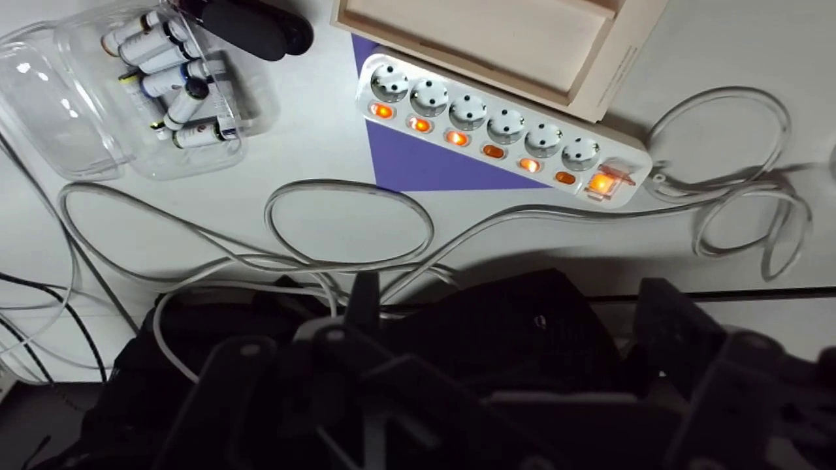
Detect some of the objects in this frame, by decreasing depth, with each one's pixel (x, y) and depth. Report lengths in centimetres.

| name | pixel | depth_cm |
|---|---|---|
| white power strip | [8, 379] | 95.5 |
| white power cord | [234, 251] | 68.8 |
| purple paper sheet | [402, 162] | 57.3 |
| clear plastic container | [60, 91] | 56.3 |
| small paint bottle | [208, 134] | 56.1 |
| small paint bottle | [151, 111] | 55.4 |
| small paint bottle | [156, 85] | 53.2 |
| small paint bottle | [191, 96] | 52.5 |
| small paint bottle | [218, 79] | 52.2 |
| small paint bottle | [110, 42] | 51.7 |
| small paint bottle | [188, 51] | 50.7 |
| white power strip | [603, 167] | 50.5 |
| small paint bottle | [138, 49] | 49.7 |
| wooden tray | [570, 57] | 47.8 |
| black plastic object | [268, 32] | 45.5 |

